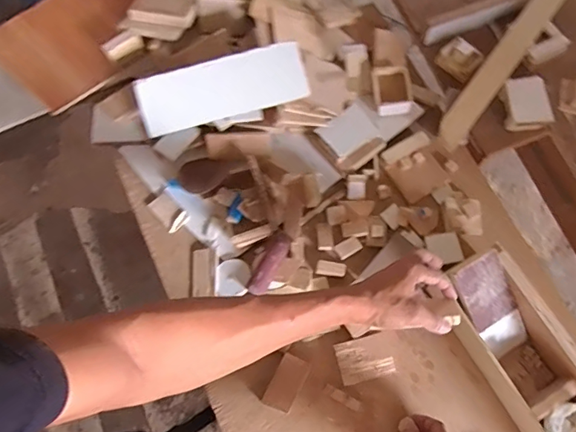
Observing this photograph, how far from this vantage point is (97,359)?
1.077 feet

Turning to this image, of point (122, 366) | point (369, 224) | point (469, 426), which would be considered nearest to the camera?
point (122, 366)

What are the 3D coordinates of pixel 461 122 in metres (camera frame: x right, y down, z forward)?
(0.274, -0.146, 0.706)

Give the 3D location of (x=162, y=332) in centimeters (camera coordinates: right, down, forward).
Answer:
(-9.9, 9.5, 38.4)

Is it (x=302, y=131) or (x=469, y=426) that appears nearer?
(x=469, y=426)

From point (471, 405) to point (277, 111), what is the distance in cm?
50.7

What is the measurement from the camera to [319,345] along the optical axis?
0.64 m

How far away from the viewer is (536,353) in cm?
61.2

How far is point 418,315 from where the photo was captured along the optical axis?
1.611 ft

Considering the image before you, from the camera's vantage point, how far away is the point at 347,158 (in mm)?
710

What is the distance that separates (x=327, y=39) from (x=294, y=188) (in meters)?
0.28

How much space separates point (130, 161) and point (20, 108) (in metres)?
0.21

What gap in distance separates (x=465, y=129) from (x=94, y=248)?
1.26m

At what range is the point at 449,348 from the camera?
0.63m

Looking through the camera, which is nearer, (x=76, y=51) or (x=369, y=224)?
(x=369, y=224)

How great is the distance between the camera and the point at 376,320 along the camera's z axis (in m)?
0.49

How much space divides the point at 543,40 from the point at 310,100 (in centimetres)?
41.9

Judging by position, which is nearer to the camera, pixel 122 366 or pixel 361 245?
pixel 122 366

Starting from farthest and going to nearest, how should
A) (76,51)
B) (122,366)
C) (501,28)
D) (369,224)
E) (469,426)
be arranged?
(76,51), (501,28), (369,224), (469,426), (122,366)

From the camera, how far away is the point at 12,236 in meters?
1.54

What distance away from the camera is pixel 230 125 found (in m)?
0.73

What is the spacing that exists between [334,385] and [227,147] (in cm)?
39.0

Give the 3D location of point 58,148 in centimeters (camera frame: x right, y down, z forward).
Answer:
(-74.5, -21.6, 165.6)
